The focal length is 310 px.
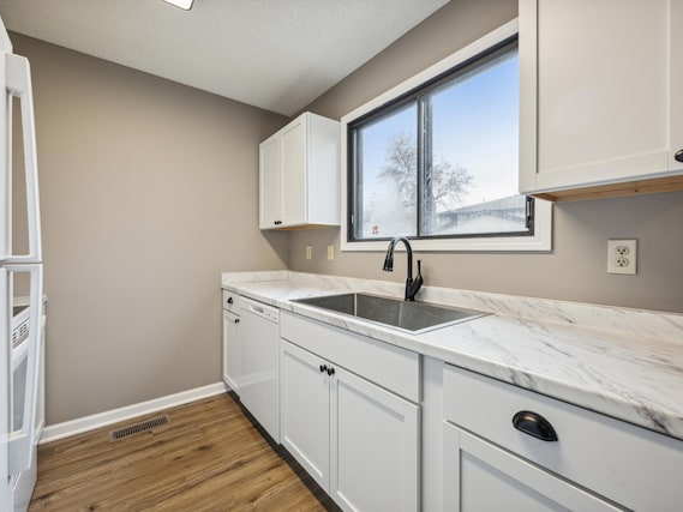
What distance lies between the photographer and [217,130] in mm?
2531

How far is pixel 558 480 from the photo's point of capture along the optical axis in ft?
2.30

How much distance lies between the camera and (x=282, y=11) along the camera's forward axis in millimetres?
1671

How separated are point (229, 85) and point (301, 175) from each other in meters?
0.97

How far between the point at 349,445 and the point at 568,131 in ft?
4.42

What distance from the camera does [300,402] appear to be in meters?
1.53

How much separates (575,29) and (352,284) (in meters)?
1.62

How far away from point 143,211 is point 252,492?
192 centimetres

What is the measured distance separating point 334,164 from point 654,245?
5.84 feet

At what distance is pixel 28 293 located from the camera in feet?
5.93

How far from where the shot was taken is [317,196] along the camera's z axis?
7.32 feet

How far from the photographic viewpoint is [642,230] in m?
1.09

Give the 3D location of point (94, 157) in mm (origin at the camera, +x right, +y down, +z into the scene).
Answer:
(-1672, -664, 2014)

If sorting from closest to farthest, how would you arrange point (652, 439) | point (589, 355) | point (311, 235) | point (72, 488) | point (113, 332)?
point (652, 439) < point (589, 355) < point (72, 488) < point (113, 332) < point (311, 235)

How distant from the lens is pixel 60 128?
1.90 m

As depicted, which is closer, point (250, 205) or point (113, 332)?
point (113, 332)

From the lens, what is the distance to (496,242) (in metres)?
1.46

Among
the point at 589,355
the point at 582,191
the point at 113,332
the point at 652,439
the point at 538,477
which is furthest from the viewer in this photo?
the point at 113,332

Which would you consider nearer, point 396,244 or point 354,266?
point 396,244

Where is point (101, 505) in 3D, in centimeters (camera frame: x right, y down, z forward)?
(-112, 116, 140)

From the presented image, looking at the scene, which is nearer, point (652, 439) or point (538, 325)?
point (652, 439)

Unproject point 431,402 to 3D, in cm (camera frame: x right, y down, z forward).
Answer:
(28, 45, 98)

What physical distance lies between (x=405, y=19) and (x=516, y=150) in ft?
3.28
